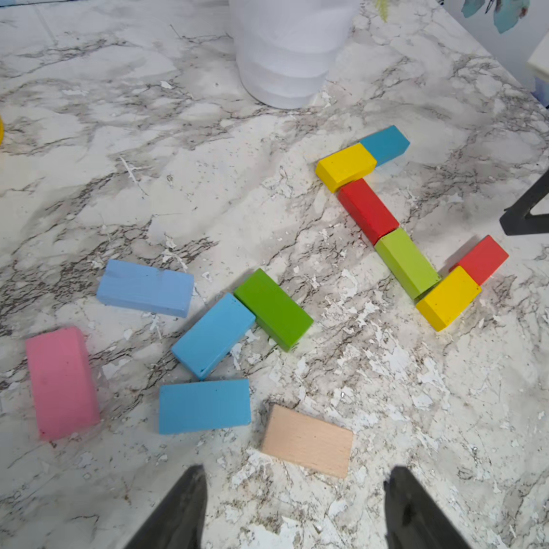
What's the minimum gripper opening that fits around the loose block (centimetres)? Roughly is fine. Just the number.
3

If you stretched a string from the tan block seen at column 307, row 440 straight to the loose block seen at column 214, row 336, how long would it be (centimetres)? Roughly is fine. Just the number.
9

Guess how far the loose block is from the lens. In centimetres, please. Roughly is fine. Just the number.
23

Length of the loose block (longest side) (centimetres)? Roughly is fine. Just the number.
6

